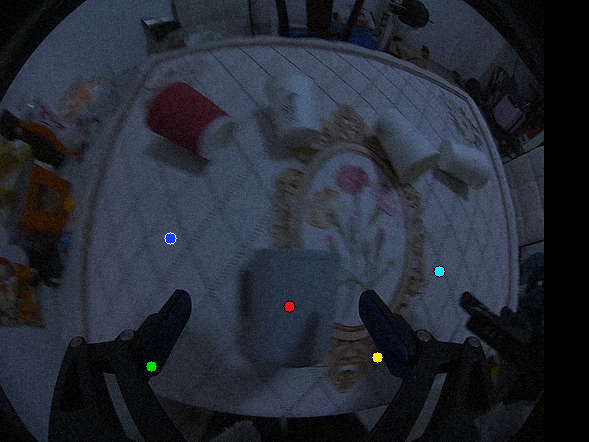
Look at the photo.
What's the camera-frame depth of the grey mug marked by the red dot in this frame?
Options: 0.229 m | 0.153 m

0.153 m

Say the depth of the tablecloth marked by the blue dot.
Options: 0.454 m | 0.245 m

0.245 m

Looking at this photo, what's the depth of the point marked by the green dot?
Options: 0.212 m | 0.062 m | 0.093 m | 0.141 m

0.062 m

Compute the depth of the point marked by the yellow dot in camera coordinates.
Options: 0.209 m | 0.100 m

0.209 m

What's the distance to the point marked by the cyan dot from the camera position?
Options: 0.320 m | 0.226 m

0.226 m

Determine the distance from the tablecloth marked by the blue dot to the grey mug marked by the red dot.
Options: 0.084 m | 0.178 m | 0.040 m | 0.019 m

0.178 m

